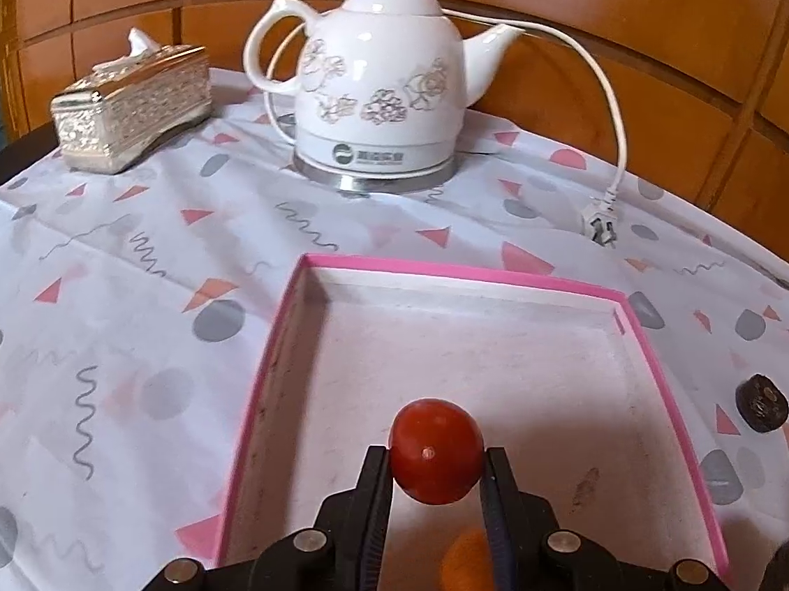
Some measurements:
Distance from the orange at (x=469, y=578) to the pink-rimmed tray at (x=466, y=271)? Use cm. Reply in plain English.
I'd say 15.7 cm.
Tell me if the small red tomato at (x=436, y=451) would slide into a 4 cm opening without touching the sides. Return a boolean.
true
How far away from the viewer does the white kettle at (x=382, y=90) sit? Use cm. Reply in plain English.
Its depth is about 26.9 cm.
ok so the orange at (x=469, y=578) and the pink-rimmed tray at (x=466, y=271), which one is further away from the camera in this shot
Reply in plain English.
The pink-rimmed tray, I'd say.
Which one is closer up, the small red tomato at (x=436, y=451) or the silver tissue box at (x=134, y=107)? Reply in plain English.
Looks like the small red tomato.
